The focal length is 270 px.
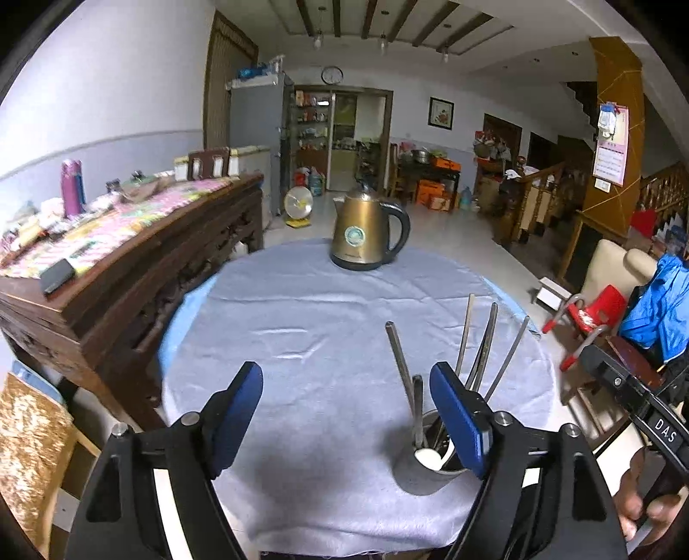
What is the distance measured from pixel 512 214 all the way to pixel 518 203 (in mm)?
171

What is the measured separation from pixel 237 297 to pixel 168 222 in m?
0.24

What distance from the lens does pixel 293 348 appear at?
1.526 ft

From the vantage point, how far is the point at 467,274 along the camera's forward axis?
30.33 inches

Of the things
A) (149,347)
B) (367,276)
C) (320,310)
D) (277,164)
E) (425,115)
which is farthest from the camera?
(425,115)

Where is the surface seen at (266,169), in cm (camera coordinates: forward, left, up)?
(237.5, 77.8, 127.0)

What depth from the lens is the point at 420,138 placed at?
13.124 feet

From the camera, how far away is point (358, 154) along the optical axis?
4493mm

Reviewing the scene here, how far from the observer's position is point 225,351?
0.44 m

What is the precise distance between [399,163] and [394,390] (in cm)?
440.7

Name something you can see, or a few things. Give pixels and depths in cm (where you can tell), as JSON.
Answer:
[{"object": "cup", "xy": [419, 480], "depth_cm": 22.5}, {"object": "long wooden sideboard", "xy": [129, 267], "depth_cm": 33.4}, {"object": "gold kettle", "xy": [366, 233], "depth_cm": 68.3}, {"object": "blue jacket", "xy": [662, 302]}, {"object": "chopsticks", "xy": [465, 334]}]

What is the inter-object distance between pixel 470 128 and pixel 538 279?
3368 mm

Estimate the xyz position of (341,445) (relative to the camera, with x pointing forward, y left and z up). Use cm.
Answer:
(31.6, 0.4, -20.1)

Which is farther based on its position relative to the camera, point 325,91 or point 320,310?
point 325,91

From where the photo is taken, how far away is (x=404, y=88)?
3.48m

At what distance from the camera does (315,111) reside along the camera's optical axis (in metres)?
3.82

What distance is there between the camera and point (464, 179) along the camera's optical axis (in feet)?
14.18

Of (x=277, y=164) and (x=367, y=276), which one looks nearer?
(x=367, y=276)
